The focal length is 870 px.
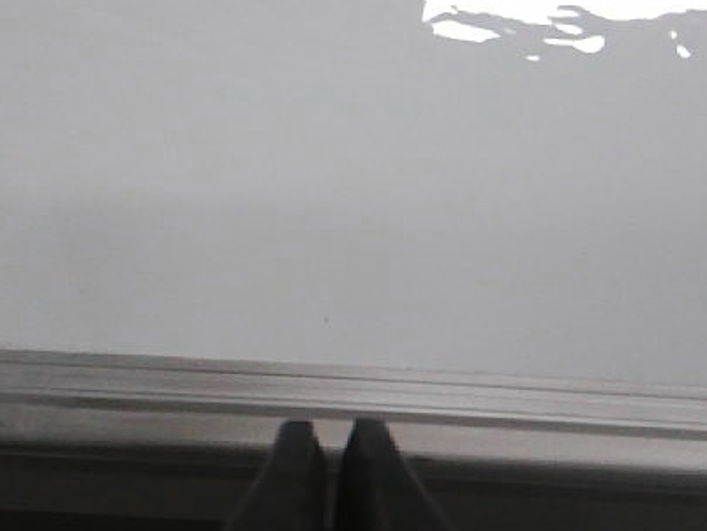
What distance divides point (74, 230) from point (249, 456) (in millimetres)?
61

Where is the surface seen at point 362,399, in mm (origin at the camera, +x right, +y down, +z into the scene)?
(2, 27, 179)

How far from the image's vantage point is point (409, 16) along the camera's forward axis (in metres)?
0.188

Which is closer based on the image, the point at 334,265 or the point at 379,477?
the point at 379,477

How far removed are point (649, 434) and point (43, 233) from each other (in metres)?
0.132

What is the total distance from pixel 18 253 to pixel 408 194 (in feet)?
0.274

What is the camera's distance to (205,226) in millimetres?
184

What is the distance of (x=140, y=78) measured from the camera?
0.188 m

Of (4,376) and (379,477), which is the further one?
(4,376)

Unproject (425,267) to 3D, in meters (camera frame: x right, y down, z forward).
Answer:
(0.015, 0.000, 0.182)

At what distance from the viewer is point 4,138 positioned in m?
0.186

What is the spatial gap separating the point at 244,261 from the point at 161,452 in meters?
0.042

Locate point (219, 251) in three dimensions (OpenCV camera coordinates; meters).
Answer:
(-0.028, -0.003, 0.183)

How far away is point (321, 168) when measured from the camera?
0.185m

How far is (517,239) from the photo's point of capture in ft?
0.598

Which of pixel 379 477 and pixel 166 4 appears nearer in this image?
pixel 379 477

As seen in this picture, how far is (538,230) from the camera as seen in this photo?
183mm

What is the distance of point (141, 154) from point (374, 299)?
5.9 cm

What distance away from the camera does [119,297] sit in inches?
7.18

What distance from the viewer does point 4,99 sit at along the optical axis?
18.8cm

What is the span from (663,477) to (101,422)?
11.1cm
